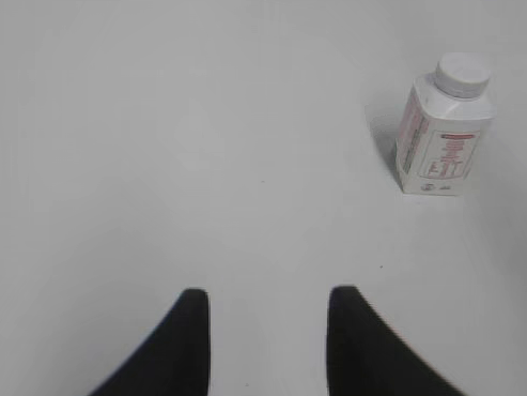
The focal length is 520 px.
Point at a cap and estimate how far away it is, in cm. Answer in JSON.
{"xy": [462, 74], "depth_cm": 36.0}
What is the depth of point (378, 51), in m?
0.541
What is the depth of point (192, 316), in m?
0.102
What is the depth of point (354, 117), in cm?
46.9
